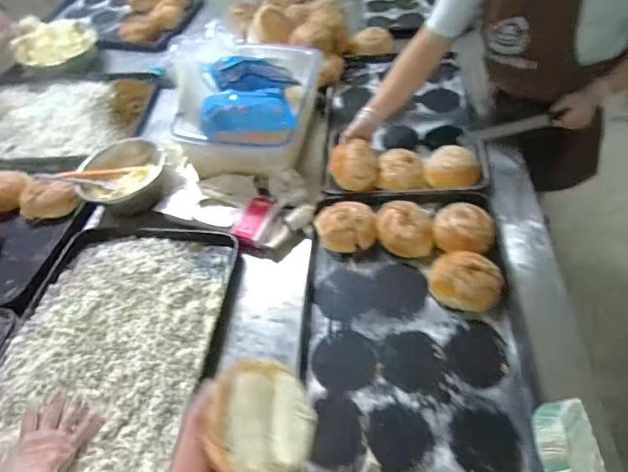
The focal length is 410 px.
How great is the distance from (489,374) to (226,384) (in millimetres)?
469

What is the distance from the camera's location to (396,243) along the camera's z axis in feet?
2.718

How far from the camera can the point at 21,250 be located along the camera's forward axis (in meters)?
0.969

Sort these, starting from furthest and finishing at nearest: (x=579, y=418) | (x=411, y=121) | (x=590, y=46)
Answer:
1. (x=411, y=121)
2. (x=590, y=46)
3. (x=579, y=418)

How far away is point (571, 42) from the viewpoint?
81.5 cm

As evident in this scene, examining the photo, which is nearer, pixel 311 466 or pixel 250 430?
pixel 250 430

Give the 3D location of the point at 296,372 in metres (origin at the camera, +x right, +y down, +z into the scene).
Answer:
(-0.030, 0.238, 0.724)

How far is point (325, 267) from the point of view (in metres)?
0.865

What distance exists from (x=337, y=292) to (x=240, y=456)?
1.447ft

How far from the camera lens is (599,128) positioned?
37.68 inches

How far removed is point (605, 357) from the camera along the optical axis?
131.0 centimetres

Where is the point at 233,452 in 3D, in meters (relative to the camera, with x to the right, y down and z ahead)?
(-0.079, 0.213, 0.412)

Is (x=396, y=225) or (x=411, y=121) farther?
(x=411, y=121)

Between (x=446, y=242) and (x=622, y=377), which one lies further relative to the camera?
(x=622, y=377)

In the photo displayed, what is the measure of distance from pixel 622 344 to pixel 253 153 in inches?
51.56

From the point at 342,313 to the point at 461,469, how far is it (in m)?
0.321

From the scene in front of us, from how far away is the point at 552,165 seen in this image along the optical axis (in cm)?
97.0

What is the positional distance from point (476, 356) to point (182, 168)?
2.630 feet

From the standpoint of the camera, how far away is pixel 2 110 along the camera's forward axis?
130.7 cm

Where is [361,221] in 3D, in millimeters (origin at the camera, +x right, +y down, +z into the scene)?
(102, -30, 868)

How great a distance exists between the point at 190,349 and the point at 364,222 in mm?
420

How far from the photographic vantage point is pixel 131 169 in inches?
40.55

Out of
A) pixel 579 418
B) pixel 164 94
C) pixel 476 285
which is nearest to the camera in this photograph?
pixel 579 418
